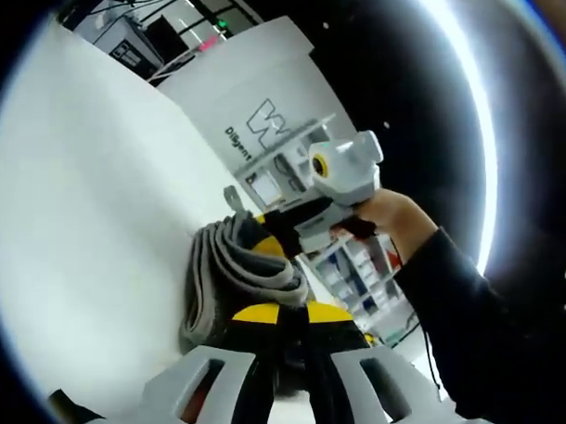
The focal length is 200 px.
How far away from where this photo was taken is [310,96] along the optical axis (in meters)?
2.468

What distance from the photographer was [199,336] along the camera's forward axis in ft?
0.301

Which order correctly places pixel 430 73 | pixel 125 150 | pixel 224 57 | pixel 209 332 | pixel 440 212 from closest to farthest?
pixel 209 332 → pixel 125 150 → pixel 430 73 → pixel 224 57 → pixel 440 212

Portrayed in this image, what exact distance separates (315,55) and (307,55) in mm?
170

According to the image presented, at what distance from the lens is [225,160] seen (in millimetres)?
2485

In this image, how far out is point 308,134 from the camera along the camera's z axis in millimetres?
2579

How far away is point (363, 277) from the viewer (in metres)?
2.982

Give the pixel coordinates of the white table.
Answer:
[82,224]

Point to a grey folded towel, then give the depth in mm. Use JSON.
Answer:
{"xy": [232, 271], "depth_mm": 154}

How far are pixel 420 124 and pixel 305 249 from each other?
8.427 ft

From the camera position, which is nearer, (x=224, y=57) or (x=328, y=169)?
(x=328, y=169)

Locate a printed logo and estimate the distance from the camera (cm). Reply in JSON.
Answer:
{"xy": [260, 115], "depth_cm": 240.0}

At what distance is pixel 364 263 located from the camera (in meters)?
2.887

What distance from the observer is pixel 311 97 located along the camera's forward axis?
247.7 centimetres

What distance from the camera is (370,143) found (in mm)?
187

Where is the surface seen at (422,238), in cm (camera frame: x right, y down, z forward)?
(18.6, 3.6, 21.3)

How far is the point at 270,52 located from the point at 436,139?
2.412m

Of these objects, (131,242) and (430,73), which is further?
(430,73)

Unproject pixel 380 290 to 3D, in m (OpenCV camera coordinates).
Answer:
(1.874, 1.518, 3.234)

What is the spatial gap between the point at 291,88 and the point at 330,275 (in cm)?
284.7
